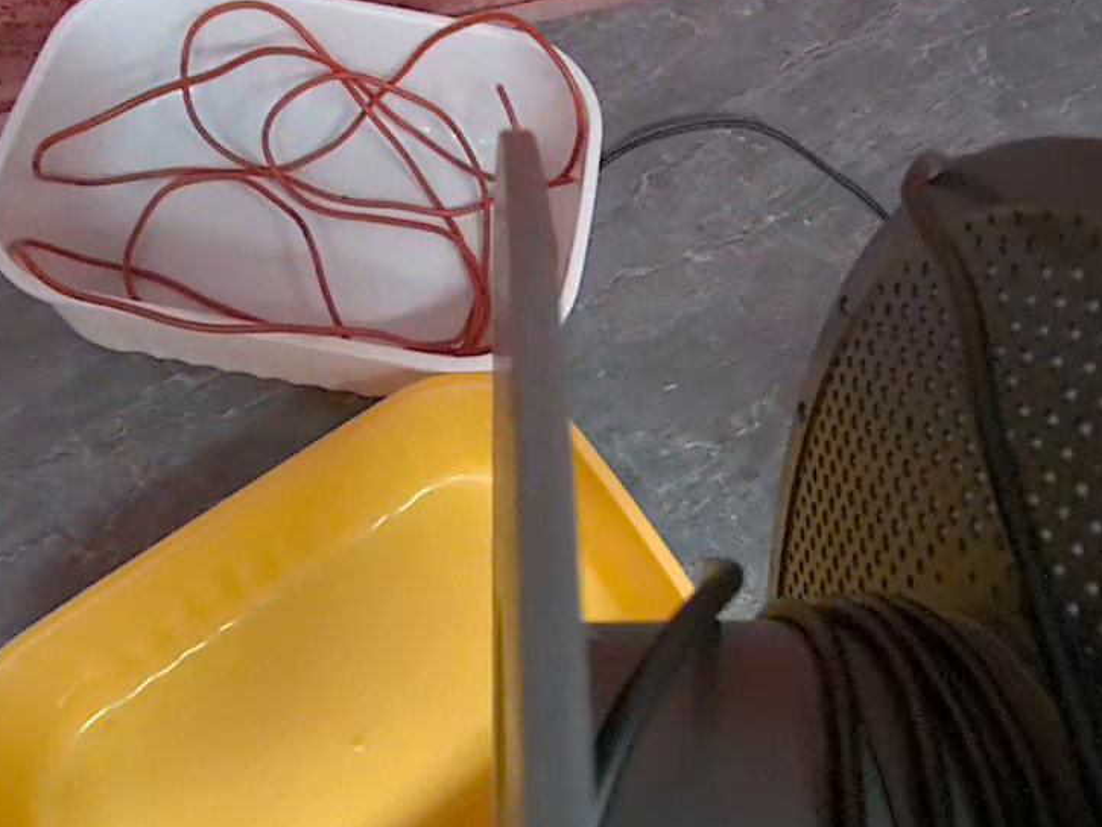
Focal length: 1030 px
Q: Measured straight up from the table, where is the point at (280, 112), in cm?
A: ~2.7 centimetres
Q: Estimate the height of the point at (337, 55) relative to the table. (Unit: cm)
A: ~4.4 centimetres
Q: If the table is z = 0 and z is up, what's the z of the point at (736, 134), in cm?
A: ~0.0 centimetres
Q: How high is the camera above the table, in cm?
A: ~41.7 centimetres
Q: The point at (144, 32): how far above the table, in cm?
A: ~5.5 centimetres
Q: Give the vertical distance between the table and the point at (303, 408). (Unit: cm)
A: ~0.0 centimetres
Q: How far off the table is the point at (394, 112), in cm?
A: ~2.4 centimetres
